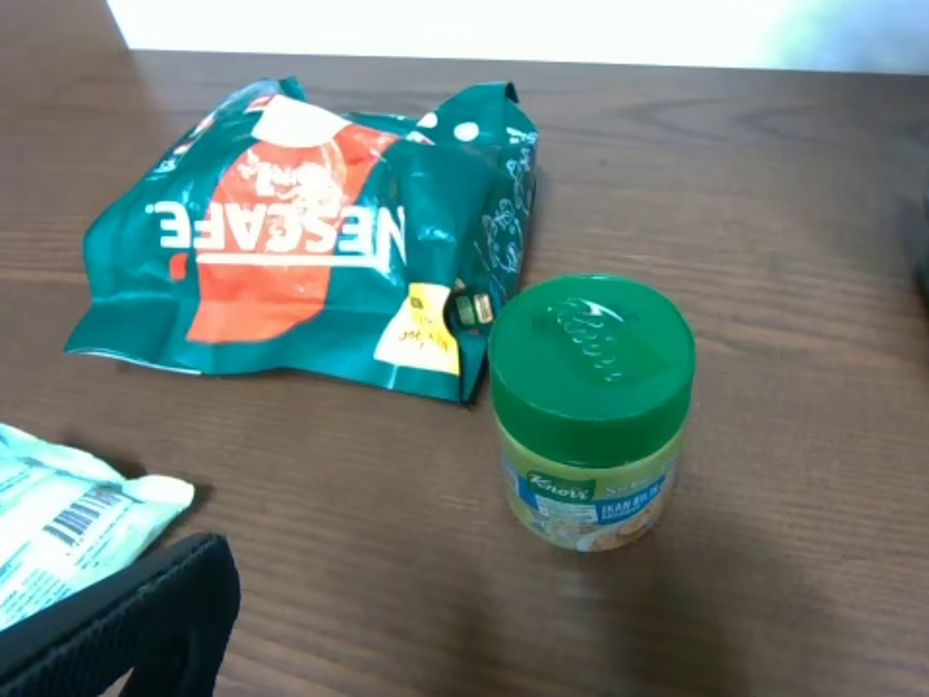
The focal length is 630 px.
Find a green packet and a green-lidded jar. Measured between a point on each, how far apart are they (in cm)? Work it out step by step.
Green packet: at (310, 244), depth ≈ 29.1 cm
Green-lidded jar: at (591, 339), depth ≈ 19.9 cm
Difference in the image plane ≈ 13.0 cm
Depth difference = 29.1 − 19.9 = 9.2 cm
Total distance = √(difference in the image plane² + depth difference²) = √(13.0² + 9.2²) = 15.9 cm
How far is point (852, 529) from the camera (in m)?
0.240
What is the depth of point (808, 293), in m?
0.338
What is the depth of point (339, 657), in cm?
21.3
